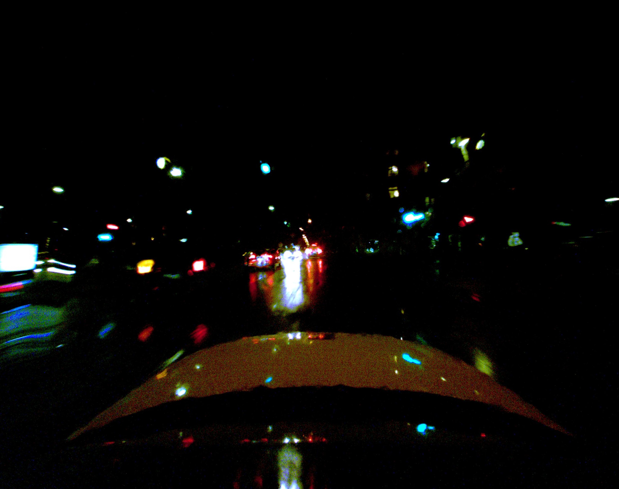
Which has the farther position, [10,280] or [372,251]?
[372,251]

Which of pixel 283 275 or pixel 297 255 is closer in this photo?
pixel 283 275

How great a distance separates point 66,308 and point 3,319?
5.81 ft

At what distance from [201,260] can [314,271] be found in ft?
20.7

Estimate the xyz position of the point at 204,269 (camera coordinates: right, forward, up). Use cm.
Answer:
(-322, 725, -77)

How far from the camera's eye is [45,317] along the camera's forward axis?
5694mm

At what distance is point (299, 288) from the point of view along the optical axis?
7.99 meters

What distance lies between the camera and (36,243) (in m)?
16.0

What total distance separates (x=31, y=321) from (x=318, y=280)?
789cm

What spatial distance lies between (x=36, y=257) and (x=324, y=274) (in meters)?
19.7

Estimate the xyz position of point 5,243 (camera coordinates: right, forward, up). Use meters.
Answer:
(-18.91, 14.87, 0.03)

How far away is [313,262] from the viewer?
32826 mm

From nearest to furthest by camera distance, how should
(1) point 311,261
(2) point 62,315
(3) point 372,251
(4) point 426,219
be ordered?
(2) point 62,315 < (1) point 311,261 < (4) point 426,219 < (3) point 372,251

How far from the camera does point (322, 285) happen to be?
8.44 meters

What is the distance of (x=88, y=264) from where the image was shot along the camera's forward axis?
12205 mm

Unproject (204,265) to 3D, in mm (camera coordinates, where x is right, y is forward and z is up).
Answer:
(-3198, 7166, -622)

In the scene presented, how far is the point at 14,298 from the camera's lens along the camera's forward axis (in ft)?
16.4

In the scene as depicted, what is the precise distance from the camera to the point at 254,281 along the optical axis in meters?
16.4

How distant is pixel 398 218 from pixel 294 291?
114 ft

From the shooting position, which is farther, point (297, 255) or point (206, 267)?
point (297, 255)

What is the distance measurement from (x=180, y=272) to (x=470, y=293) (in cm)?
819

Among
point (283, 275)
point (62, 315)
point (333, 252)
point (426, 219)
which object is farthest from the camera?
point (333, 252)

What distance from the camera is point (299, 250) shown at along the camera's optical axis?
121 ft
